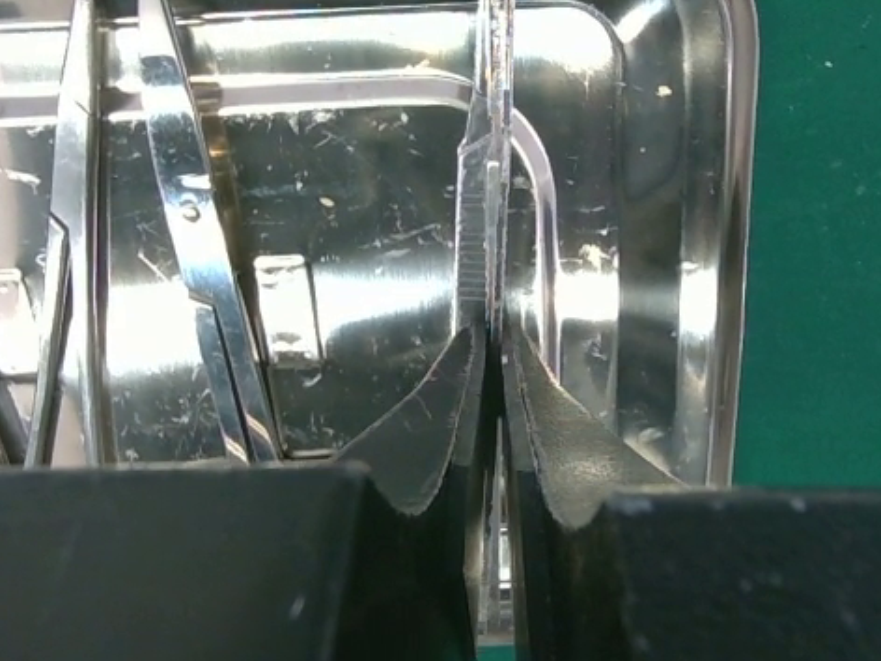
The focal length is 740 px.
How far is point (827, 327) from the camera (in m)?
0.162
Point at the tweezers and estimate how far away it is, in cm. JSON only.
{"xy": [168, 101], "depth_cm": 14.2}
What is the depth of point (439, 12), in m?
0.140
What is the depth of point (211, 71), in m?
0.142
